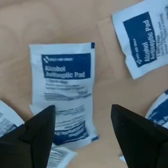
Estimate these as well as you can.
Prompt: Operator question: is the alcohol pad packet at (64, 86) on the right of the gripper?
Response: No

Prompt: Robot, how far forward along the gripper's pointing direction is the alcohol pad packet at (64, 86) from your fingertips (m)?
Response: ~0.01 m

